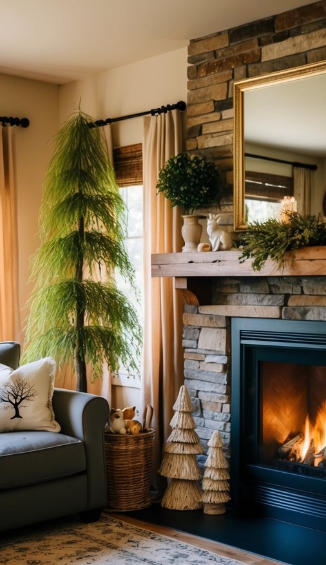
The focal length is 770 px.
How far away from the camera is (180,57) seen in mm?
4787

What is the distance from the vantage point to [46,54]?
4922mm

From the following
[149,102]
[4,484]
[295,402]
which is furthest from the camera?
[149,102]

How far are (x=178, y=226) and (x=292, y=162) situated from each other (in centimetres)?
94

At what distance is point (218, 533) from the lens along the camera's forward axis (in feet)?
12.4

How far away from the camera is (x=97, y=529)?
388cm

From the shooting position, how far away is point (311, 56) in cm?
397

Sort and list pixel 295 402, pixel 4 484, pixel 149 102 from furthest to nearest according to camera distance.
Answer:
1. pixel 149 102
2. pixel 295 402
3. pixel 4 484

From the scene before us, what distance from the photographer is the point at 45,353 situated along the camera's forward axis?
14.7 ft

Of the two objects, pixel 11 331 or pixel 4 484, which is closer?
pixel 4 484

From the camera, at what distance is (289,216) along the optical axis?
3.88 meters

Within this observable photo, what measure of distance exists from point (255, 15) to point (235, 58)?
0.27 m

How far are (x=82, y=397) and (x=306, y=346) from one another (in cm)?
120

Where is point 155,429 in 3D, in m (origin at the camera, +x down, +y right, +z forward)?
(0.90, -0.05, 4.70)

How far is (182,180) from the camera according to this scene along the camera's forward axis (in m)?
4.34

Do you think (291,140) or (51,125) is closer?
(291,140)

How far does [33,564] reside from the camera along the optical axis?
336 cm

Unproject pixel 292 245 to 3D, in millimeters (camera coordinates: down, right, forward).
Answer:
(-176, 624, 3712)

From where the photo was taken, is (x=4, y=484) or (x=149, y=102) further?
(x=149, y=102)

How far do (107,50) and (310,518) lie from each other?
299cm

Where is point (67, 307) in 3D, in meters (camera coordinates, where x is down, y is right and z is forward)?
(0.14, -0.54, 4.41)

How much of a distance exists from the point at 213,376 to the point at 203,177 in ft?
3.68

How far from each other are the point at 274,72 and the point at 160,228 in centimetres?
116
